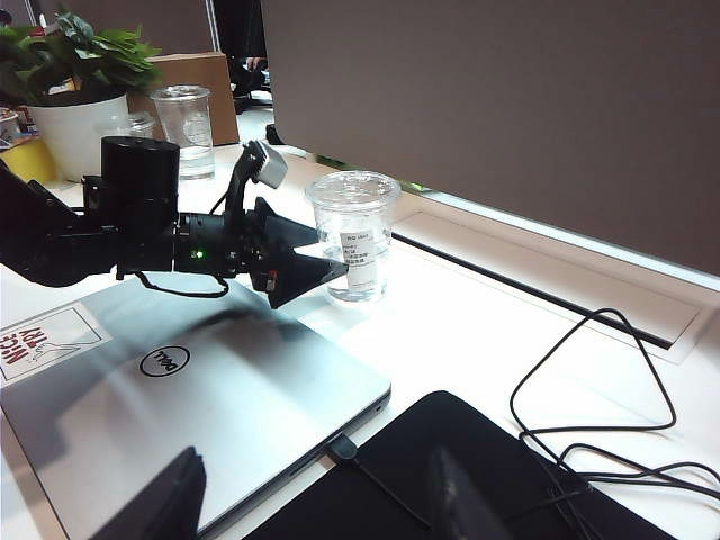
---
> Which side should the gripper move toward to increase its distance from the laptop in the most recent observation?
right
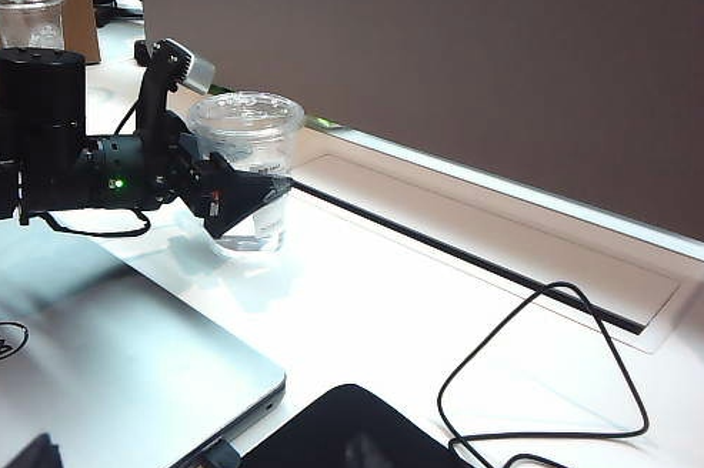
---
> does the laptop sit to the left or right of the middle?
left
